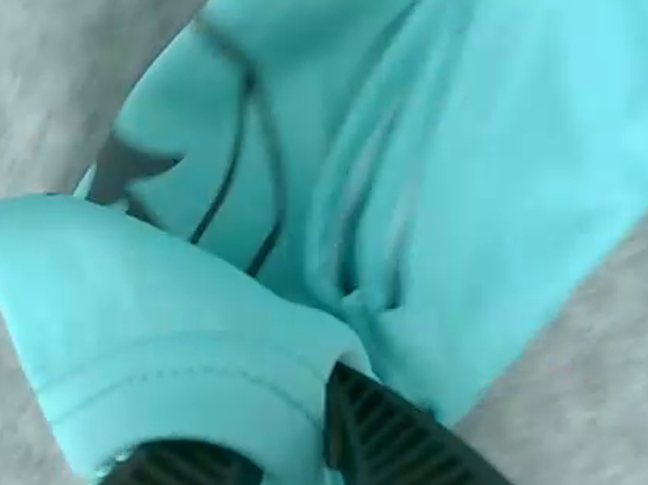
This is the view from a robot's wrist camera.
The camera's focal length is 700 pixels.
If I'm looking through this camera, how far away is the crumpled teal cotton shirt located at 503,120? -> About 19.2 centimetres.
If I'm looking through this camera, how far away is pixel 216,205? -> About 20.1 centimetres.
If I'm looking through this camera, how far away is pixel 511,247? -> About 20.0 centimetres.
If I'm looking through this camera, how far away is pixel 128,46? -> About 20.9 centimetres.
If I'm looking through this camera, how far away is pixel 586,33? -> About 18.2 centimetres.
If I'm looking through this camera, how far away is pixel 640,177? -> About 19.0 centimetres.
